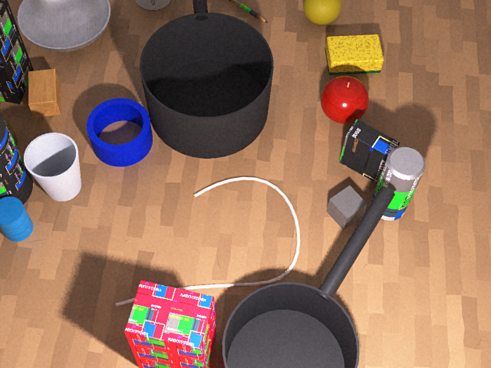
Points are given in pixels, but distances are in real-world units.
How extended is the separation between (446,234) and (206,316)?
0.42 m

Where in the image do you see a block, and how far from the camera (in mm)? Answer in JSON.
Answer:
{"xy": [44, 93], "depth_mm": 1149}

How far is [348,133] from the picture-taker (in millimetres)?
1068

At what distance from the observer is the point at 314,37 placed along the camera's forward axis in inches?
49.74

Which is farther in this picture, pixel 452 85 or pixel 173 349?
pixel 452 85

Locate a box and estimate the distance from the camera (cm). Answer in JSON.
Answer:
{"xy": [171, 327], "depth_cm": 84.4}

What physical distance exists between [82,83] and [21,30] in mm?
134

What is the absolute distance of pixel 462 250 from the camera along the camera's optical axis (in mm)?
1073

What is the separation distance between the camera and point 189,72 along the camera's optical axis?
1.22 m

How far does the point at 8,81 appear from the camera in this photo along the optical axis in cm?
113.1

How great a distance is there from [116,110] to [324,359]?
495 mm

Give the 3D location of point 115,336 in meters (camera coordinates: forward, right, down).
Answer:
(1.000, -0.178, 0.209)

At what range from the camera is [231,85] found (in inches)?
47.46

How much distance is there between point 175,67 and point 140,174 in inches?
8.13

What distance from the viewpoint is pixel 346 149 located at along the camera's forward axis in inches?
43.34

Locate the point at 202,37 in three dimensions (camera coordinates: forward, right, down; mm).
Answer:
(1181, -69, -237)

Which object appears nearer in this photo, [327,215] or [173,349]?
[173,349]

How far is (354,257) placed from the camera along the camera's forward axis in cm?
95.4

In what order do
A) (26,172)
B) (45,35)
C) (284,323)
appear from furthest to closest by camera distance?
(45,35) → (26,172) → (284,323)
